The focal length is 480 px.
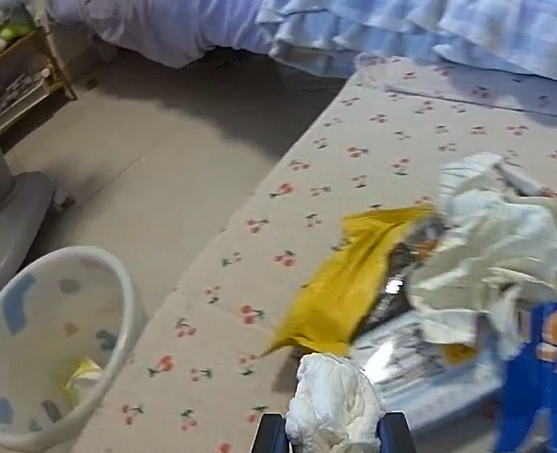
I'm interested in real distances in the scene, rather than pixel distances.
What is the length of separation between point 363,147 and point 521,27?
0.543ft

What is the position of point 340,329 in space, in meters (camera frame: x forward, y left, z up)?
(0.219, -0.029, -0.048)

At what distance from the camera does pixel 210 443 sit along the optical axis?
241 millimetres

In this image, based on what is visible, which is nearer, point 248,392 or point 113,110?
point 248,392

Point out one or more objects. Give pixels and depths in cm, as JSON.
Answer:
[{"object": "crumpled white tissue", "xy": [335, 444], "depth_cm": 10.6}, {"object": "yellow packet", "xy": [339, 289], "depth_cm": 23.9}]

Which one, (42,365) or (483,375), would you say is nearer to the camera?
(483,375)

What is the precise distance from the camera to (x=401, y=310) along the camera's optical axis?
221mm

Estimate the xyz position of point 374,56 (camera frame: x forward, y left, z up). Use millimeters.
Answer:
(448, -90, 171)

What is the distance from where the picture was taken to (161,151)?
1106 millimetres

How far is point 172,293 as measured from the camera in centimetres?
32.7

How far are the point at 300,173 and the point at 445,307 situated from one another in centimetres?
20.2

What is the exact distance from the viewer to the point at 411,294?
0.200 meters

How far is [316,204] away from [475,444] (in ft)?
0.658

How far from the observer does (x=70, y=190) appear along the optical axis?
1.148 meters

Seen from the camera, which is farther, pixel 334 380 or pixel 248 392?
pixel 248 392

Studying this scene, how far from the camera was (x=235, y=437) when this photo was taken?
0.239 m

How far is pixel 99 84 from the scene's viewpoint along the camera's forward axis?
1637mm

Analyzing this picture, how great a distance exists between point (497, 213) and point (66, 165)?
1.279 m
